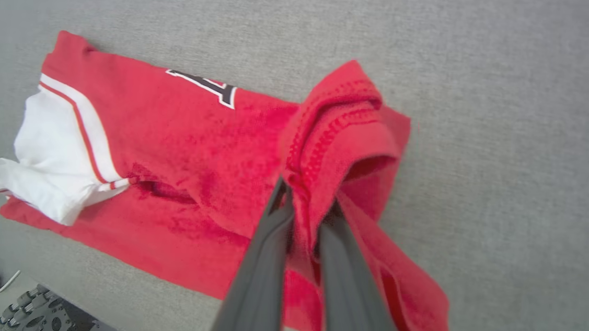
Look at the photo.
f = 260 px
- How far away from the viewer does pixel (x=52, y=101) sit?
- Depth: 9.0 in.
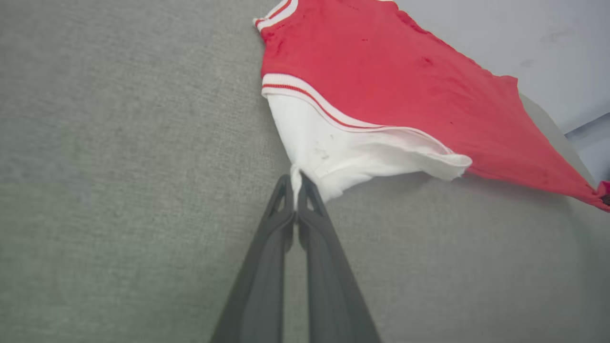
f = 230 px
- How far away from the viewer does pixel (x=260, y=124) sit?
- Depth: 6.5 in.
